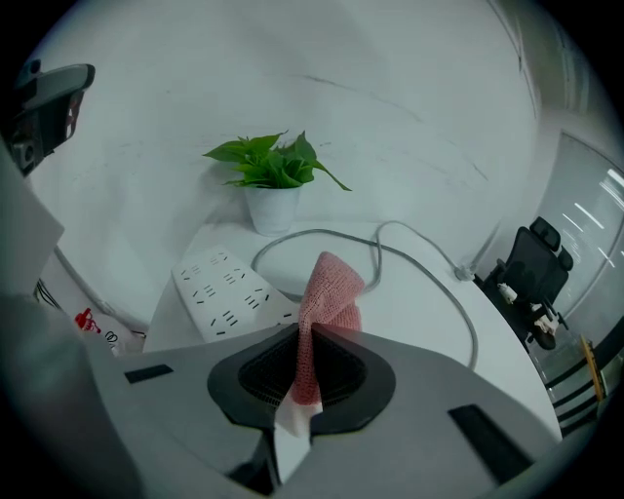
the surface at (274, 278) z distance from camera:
21 cm.
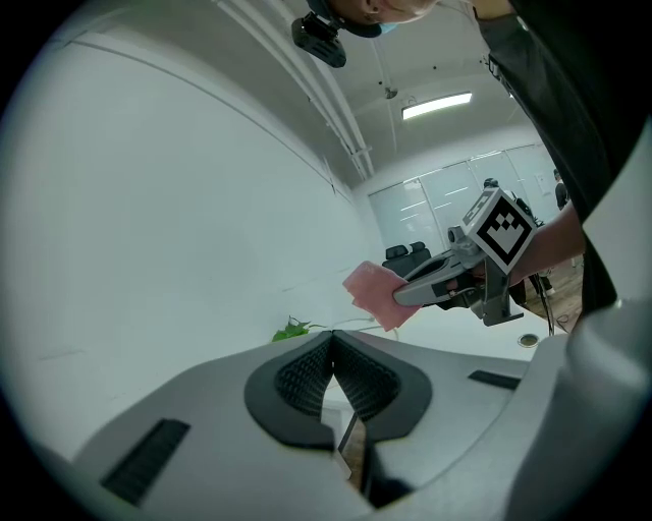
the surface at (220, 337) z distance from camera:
38 cm.
